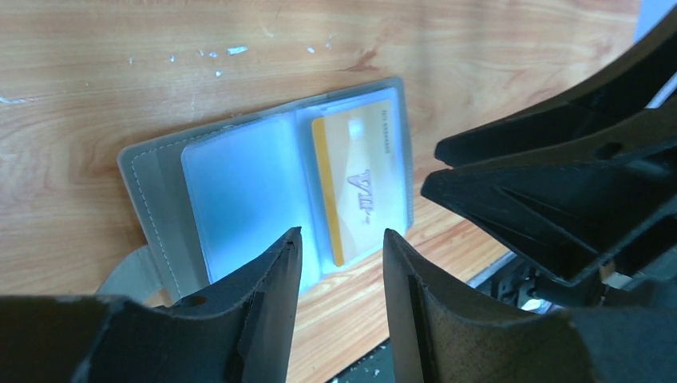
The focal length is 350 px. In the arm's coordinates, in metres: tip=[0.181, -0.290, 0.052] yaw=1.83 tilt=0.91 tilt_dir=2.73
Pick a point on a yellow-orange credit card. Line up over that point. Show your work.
Yellow-orange credit card: at (354, 133)
Spot straight below the gripper: (299, 216)
Gap right in the picture ≈ 0.031 m
Gap up in the picture ≈ 0.042 m
Picture right, in the arm's axes = (cos(yaw), sin(yaw)) = (cos(1.83), sin(1.83)) = (-0.256, 0.967)
Picture up, in the arm's axes = (-sin(yaw), cos(yaw)) = (-0.967, -0.256)
Move = gap right * picture right + gap up * picture up = 0.031 * (-0.256, 0.967) + 0.042 * (-0.967, -0.256) = (-0.049, 0.019) m
Target = tip + move = (0.181, -0.290) + (-0.049, 0.019) = (0.132, -0.271) m
Distance to move = sqrt((-0.049)^2 + 0.019^2) = 0.053 m
Lined up to begin with (within 0.02 m)? 0.053 >= 0.02, so no
